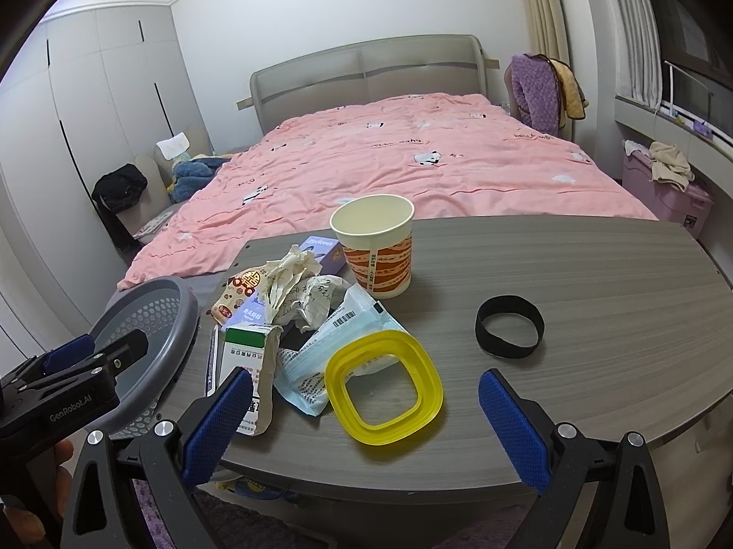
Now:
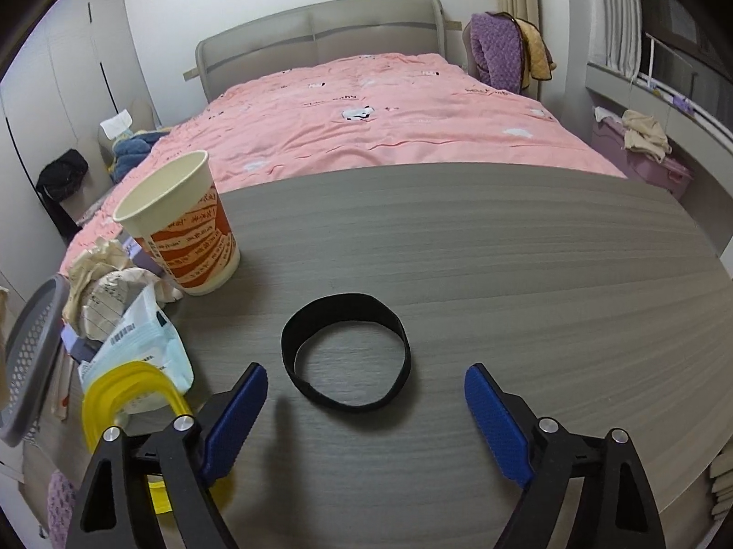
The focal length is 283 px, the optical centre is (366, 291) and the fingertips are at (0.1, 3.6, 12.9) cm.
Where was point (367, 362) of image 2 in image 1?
[518, 333]
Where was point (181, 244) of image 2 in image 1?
[395, 259]
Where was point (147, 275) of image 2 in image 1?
[344, 282]
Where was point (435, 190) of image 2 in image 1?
[527, 238]
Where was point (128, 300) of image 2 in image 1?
[334, 298]
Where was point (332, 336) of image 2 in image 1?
[493, 321]
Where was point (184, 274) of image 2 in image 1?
[384, 281]
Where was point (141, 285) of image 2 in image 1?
[343, 288]
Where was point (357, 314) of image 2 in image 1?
[506, 309]
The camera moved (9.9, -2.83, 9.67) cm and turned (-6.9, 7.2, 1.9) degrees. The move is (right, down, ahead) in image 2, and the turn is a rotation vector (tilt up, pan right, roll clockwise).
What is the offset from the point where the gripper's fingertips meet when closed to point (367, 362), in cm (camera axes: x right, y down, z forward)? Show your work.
In image 1: (518, 333)
Lens distortion: too large to triangulate
Estimated depth ≈ 13.2 cm
Right of the camera = (x − centre x) × depth ÷ focal length = (367 − 366) × 13.2 ÷ 283 = 0.0 cm
Down from the camera = (y − centre y) × depth ÷ focal length = (362 − 291) × 13.2 ÷ 283 = 3.3 cm
From the fingertips = (right, down, depth) − fingertips = (0.0, 3.3, 13.2) − (0.1, 3.6, 12.9) = (-0.1, -0.3, 0.3) cm
Between the fingers? yes
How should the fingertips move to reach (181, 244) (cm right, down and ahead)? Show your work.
In image 1: (395, 259)
Lens distortion: too large to triangulate
Estimated depth ≈ 13.6 cm
Right of the camera ≈ -10.6 cm
Down from the camera ≈ -2.7 cm
From the fingertips = (right, down, depth) − fingertips = (-10.6, -2.7, 13.6) − (0.1, 3.6, 12.9) = (-10.7, -6.3, 0.7) cm
Between the fingers? no
